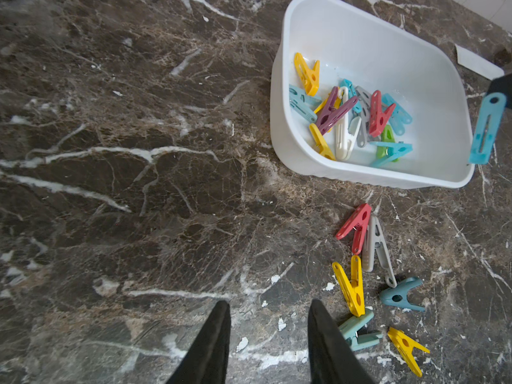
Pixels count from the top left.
Is it untrue that the long yellow peg @ <310, 75> is not left of the yellow clothespin @ <404, 343>?
Answer: yes
Without any mirroring error, which side of the gripper does the long yellow peg @ <310, 75> show up on in the camera image, right or left?
Answer: right
Swiping the yellow clothespin @ <404, 343> toward the gripper: left or right, from the camera's view?
Answer: left
